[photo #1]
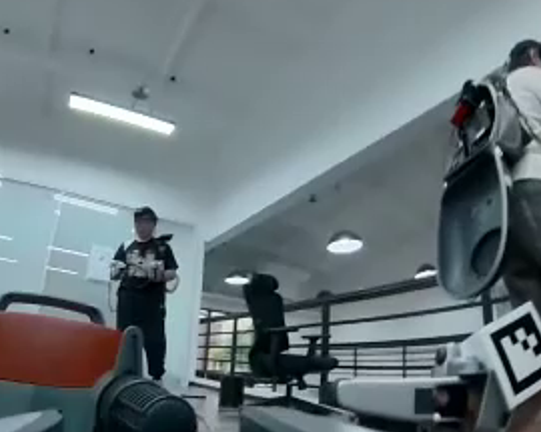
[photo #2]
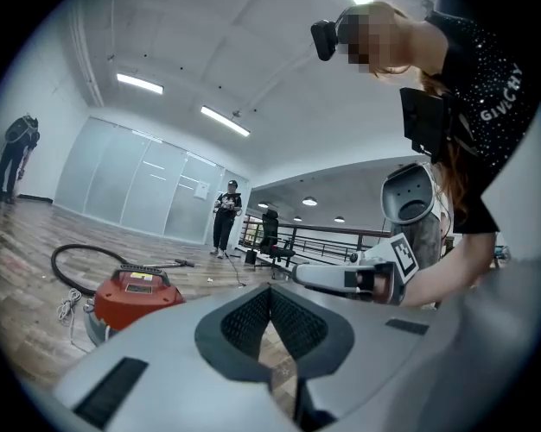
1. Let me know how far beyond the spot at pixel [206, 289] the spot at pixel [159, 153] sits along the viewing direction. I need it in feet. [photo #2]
Something like 5.1 feet.
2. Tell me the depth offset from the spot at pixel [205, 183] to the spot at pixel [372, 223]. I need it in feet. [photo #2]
Looks like 7.6 feet.
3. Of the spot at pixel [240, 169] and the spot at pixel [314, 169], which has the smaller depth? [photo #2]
The spot at pixel [314, 169], I think.
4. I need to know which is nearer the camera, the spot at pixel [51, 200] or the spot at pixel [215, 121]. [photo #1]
That's the spot at pixel [51, 200].
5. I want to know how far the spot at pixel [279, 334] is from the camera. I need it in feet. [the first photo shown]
The spot at pixel [279, 334] sits about 7.0 feet away.
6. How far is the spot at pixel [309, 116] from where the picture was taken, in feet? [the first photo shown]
Looks like 11.5 feet.
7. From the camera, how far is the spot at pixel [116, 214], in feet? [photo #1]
Roughly 12.8 feet.
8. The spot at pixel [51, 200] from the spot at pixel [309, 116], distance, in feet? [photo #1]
That's roughly 11.2 feet.
